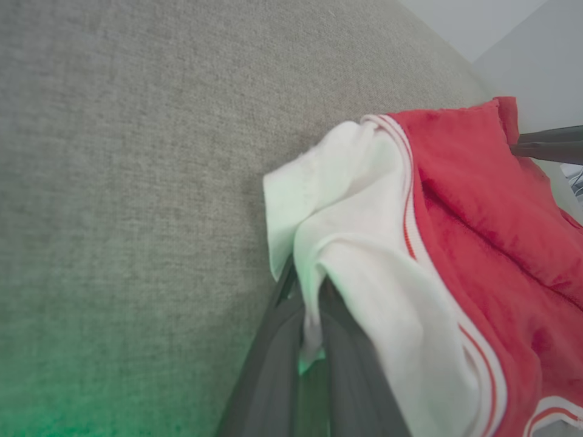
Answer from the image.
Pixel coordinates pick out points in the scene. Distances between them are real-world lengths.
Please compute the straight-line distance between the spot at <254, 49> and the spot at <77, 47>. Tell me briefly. Straight-line distance, the spot at <254, 49> to the spot at <77, 47>: 6.2cm.
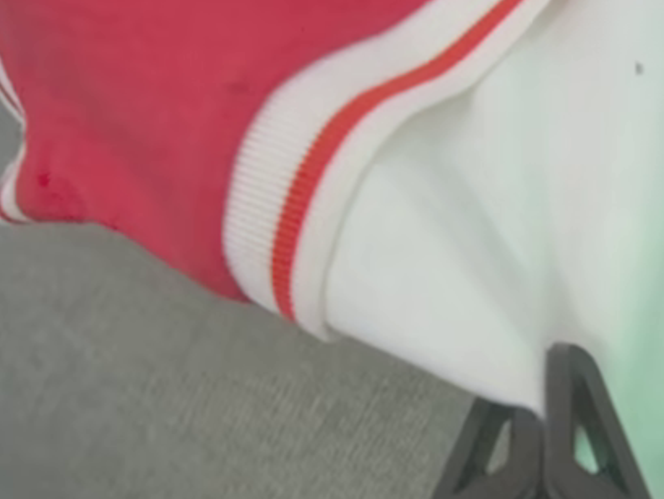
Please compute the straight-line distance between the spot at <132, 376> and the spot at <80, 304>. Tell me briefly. Straight-line distance, the spot at <132, 376> to the spot at <80, 304>: 2.4cm.
